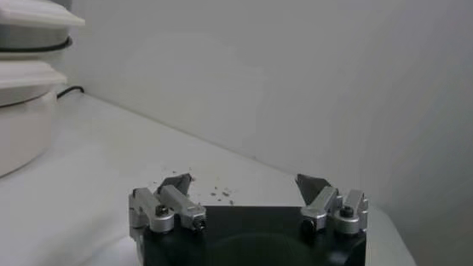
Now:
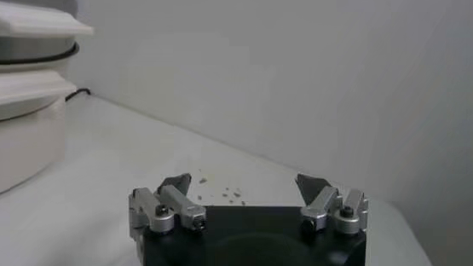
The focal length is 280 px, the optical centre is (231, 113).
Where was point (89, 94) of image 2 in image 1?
[83, 92]
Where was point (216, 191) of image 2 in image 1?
[205, 190]
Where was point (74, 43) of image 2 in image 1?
[67, 38]
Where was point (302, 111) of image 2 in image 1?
[294, 113]
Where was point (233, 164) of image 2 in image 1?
[224, 164]
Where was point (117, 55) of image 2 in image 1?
[111, 54]
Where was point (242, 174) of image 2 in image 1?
[232, 174]
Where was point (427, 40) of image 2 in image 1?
[415, 45]
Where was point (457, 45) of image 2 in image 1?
[443, 51]
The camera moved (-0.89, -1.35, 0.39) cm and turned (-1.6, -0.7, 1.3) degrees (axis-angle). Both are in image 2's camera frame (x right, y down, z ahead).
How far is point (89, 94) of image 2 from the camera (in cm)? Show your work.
In image 1: (83, 92)
Lens distortion: small
Without the rotation = (83, 92) rotated by (1.6, 0.7, -1.3) degrees = (86, 88)
Disparity in y = 88 − 94 = -6 px, too small to triangulate
Depth ≈ 61.5 cm
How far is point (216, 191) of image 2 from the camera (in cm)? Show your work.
In image 1: (205, 190)
Lens distortion: small
Without the rotation = (205, 190) rotated by (1.6, 0.7, -1.3) degrees = (210, 182)
Disparity in y = 182 − 191 = -9 px, too small to triangulate
Depth ≈ 41.0 cm
